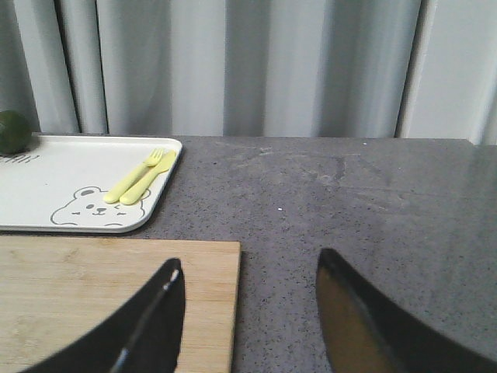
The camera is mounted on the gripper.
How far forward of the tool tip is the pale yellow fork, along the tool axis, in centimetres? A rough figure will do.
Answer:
About 37 cm, forward only.
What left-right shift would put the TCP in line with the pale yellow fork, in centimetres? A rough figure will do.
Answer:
18 cm to the left, more or less.
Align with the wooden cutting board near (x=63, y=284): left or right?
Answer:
From what I can see, left.
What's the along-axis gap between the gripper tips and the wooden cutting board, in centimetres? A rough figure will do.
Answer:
20 cm along the approach axis.
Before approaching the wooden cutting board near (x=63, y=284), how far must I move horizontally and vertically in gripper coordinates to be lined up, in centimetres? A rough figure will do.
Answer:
It's 17 cm to the left and 15 cm down in the gripper's frame.
